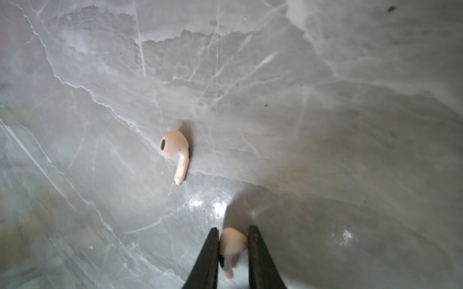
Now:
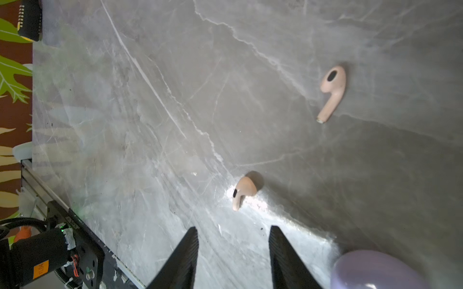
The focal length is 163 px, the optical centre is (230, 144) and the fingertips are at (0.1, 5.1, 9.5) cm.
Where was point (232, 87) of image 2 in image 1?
[103, 152]
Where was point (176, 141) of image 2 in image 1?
[67, 214]
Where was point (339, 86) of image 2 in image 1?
[178, 150]
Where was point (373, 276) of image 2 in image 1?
out of view
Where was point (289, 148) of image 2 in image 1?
[163, 210]
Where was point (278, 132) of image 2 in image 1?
[151, 194]
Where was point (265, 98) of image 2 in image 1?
[133, 161]
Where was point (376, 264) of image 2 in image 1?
out of view
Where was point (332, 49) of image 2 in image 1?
[174, 108]
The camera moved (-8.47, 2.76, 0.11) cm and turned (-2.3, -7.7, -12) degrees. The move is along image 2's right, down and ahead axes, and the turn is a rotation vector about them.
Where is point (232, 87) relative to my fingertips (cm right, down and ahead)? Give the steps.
Same point in image 1: (103, 152)
Lens distortion: small
Corrected for the turn = (103, 152) rotated by (2.3, 7.7, 12) degrees = (136, 123)
Shift in x = 136 - 232 = -96 px
Pixels from centre = 136 - 230 = -94 px
Depth = (focal length * move right - pixels from centre * move ahead) / shift = (163 * (-8.47) - (-94) * 0.11) / (-96) = (-1380.61 - (-10.34)) / (-96) = -1370.27 / (-96) = 14.3 cm
Right of the camera ≈ 0.2 cm
Down from the camera ≈ -4.6 cm
From the fingertips = (right, down, depth) - fingertips = (0.2, -4.6, 14.3) - (0.1, 5.1, 9.5) = (0.1, -9.7, 4.8) cm
Between the fingers? no
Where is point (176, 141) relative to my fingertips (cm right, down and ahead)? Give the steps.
Same point in image 1: (67, 214)
Lens distortion: small
Corrected for the turn = (67, 214) rotated by (2.3, 7.7, 12) degrees = (99, 170)
Shift in x = 99 - 176 = -77 px
Pixels from centre = 99 - 230 = -131 px
Depth = (focal length * move right - pixels from centre * move ahead) / shift = (163 * (-8.47) - (-131) * 0.11) / (-77) = (-1380.61 - (-14.41)) / (-77) = -1366.2 / (-77) = 17.7 cm
Right of the camera = (x - centre x) * depth / focal length = (176 - 230) * 17.7 / 163 = -5.9 cm
Down from the camera = (y - centre y) * depth / focal length = (141 - 144) * 17.7 / 163 = -0.3 cm
From the fingertips = (right, down, depth) - fingertips = (-5.9, -0.3, 17.7) - (0.1, 5.1, 9.5) = (-6.0, -5.4, 8.2) cm
Between the fingers? no
